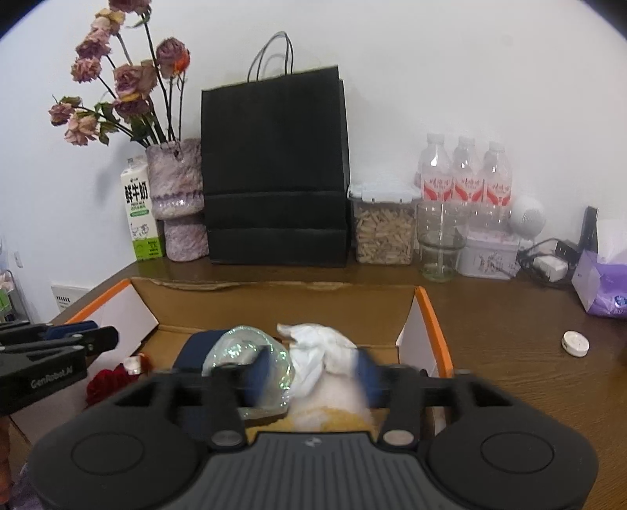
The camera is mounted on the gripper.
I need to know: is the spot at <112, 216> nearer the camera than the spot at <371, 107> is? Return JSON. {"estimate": false}
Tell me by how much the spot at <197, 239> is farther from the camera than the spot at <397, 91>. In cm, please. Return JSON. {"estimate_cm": 10.7}
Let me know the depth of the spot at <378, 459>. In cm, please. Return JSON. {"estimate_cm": 4.9}
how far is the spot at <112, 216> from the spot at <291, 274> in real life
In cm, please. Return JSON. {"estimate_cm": 60.5}
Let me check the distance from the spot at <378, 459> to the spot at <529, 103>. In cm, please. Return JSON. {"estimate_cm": 65.8}
